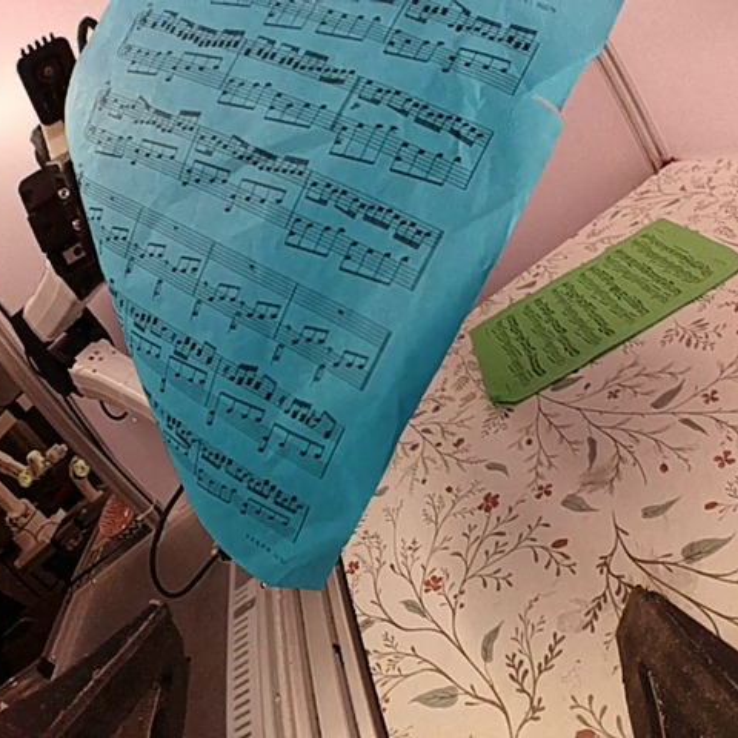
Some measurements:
Question: how far is the blue music sheet @ (308, 172) in front of gripper along the direction its pointing
(A) 12 cm
(B) 6 cm
(C) 3 cm
Answer: A

Question: how much to nudge the hand left or right for the blue music sheet @ (308, 172)
(A) left: 3 cm
(B) right: 3 cm
Answer: A

Question: Up or down, and how much, to bring the fingers in line with the blue music sheet @ (308, 172) in the wrist camera picture?
(A) up: 7 cm
(B) down: 7 cm
Answer: A

